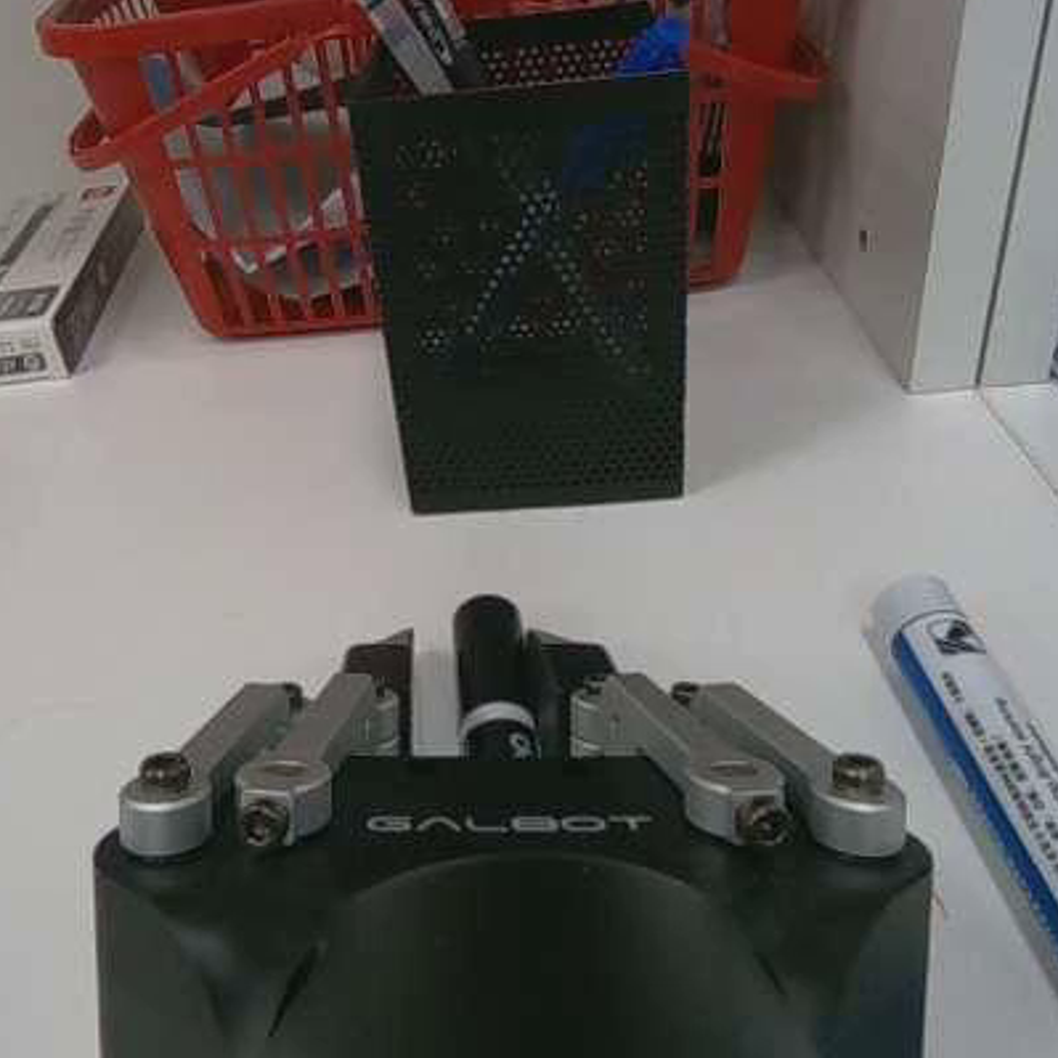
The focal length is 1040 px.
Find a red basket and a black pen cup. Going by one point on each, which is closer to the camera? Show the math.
Red basket: pixel (197, 54), depth ≈ 30.2 cm
Black pen cup: pixel (539, 285), depth ≈ 23.7 cm
Comparison: 23.7 < 30.2
Closer to the camera: black pen cup
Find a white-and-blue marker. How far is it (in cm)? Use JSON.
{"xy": [1019, 794], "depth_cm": 16.9}
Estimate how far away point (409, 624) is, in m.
0.24
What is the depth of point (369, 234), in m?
0.23
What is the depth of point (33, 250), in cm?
41.4
